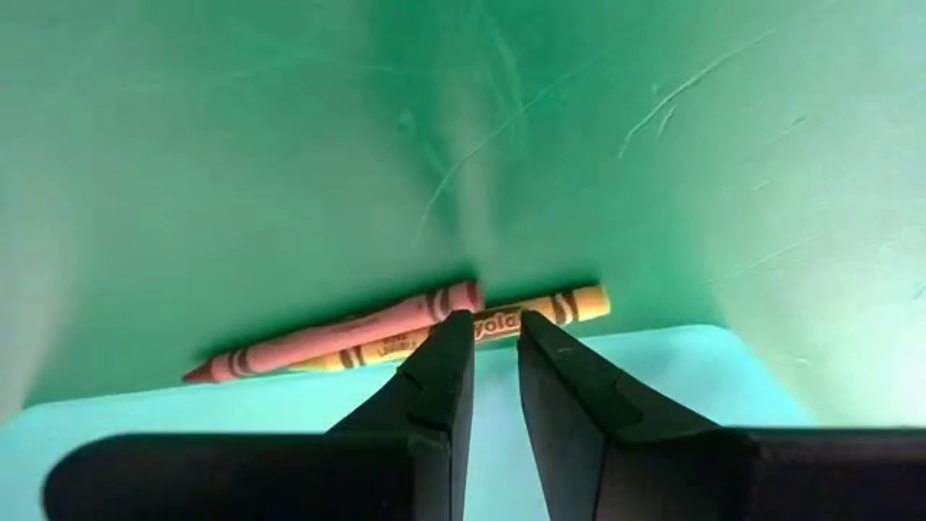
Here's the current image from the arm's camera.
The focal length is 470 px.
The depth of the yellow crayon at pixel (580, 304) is 5.0 in.
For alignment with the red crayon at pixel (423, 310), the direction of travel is left.
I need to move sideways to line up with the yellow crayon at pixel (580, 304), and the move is 0.9 in to the right.
